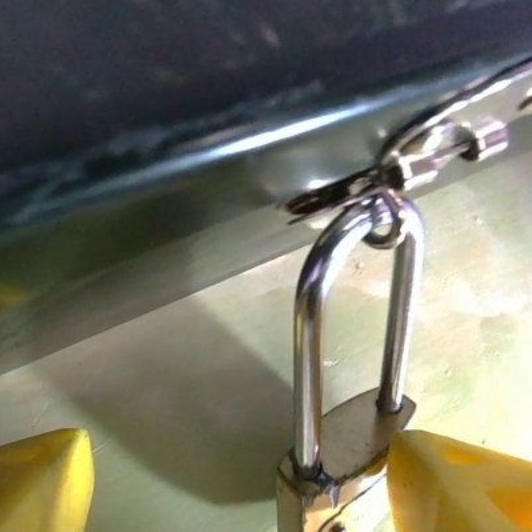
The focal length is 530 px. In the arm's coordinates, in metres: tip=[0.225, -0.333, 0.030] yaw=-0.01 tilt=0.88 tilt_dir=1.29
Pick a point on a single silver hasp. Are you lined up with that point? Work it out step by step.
Single silver hasp: at (447, 140)
Where the gripper would land if it went straight down: (215, 424)
Gap right in the picture ~ 0.001 m
Gap up in the picture ~ 0.024 m
Picture right, in the arm's axes = (cos(yaw), sin(yaw)) = (cos(-0.01), sin(-0.01)) = (1.000, -0.010)
Picture up, in the arm's axes = (-sin(yaw), cos(yaw)) = (0.010, 1.000)
Move = gap right * picture right + gap up * picture up = 0.001 * (1.000, -0.010) + 0.024 * (0.010, 1.000) = (0.001, 0.024) m
New position = tip + move = (0.225, -0.333) + (0.001, 0.024) = (0.226, -0.309) m
Length of the move = sqrt(0.001**2 + 0.024**2) = 0.024 m
Lined up (within 0.02 m)? 0.024 >= 0.02, so no
